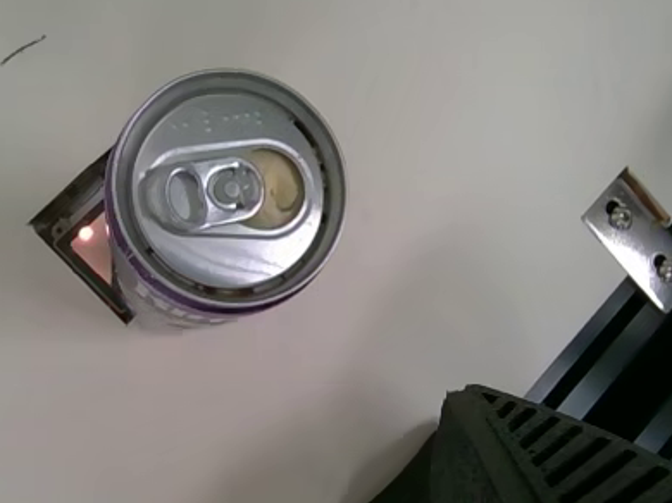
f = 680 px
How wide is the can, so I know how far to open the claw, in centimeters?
Roughly 5.6 cm.
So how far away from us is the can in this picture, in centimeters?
Roughly 15.3 cm.
